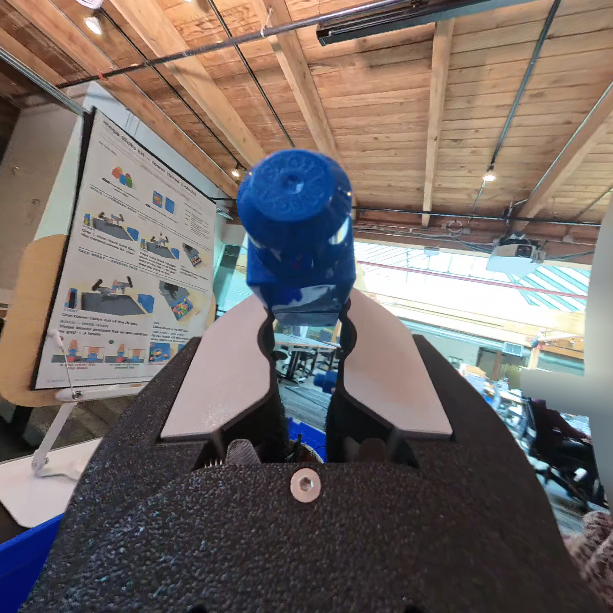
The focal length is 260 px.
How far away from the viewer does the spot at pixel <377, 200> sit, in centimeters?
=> The camera is 441.5 centimeters from the spot at pixel <377, 200>.
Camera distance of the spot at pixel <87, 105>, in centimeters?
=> Maybe 346.6 centimeters.
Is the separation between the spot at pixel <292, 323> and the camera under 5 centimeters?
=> No.
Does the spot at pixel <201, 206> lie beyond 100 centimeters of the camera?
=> No.
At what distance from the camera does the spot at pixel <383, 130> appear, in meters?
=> Maybe 2.964 meters.
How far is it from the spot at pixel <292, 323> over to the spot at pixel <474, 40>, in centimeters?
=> It comes to 299.1 centimeters.
